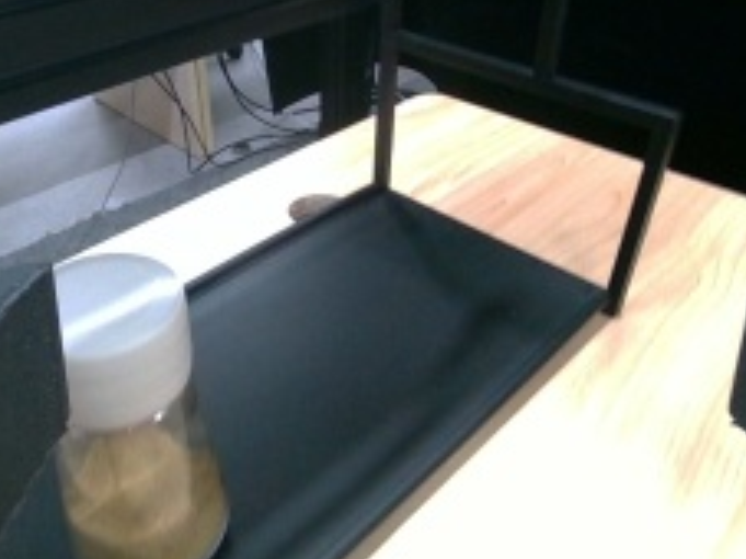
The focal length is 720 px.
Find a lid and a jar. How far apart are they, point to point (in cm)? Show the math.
Lid: at (123, 304), depth ≈ 23.5 cm
Jar: at (136, 461), depth ≈ 24.8 cm
Gap across the image ≈ 5.6 cm
Depth gap = 24.8 - 23.5 = 1.3 cm
Total distance = √(gap across the image² + depth gap²) = √(5.6² + 1.3²) = 5.7 cm
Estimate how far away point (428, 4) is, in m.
1.065
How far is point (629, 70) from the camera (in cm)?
83.3
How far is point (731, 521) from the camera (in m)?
0.325
